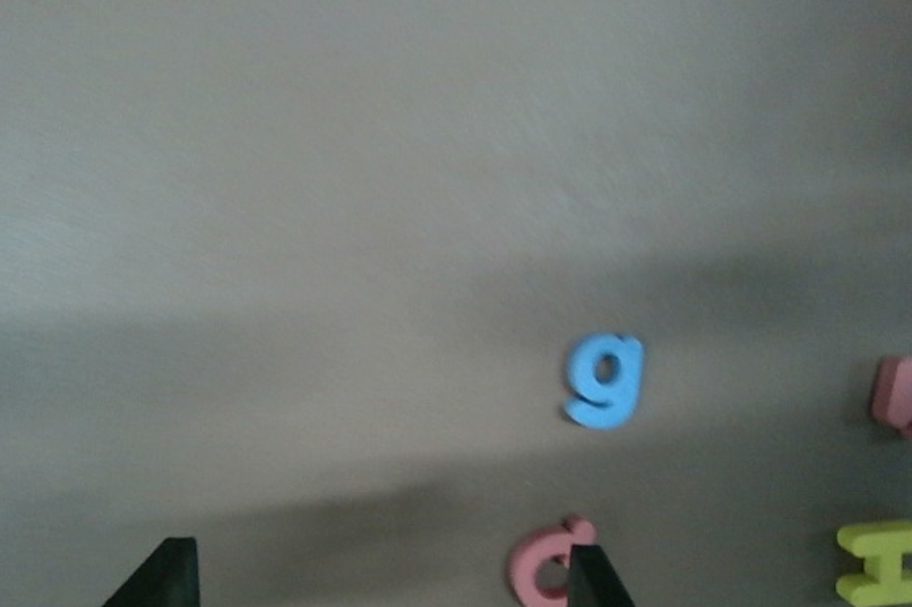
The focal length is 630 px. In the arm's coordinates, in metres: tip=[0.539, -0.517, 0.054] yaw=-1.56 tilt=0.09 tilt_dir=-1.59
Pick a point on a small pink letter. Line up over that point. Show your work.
Small pink letter: at (903, 393)
Going straight down, the gripper lands at: (379, 495)
Gap right in the picture ≈ 0.194 m
Gap up in the picture ≈ 0.031 m
Picture right, in the arm's axes = (cos(yaw), sin(yaw)) = (cos(-1.56), sin(-1.56)) = (0.011, -1.000)
Picture up, in the arm's axes = (-sin(yaw), cos(yaw)) = (1.000, 0.011)
Move = gap right * picture right + gap up * picture up = 0.194 * (0.011, -1.000) + 0.031 * (1.000, 0.011) = (0.033, -0.194) m
Goal = tip + move = (0.539, -0.517) + (0.033, -0.194) = (0.572, -0.711) m
Distance to move = sqrt(0.033^2 + (-0.194)^2) = 0.197 m
Lined up before moving (within 0.02 m)? 0.197 >= 0.02, so no
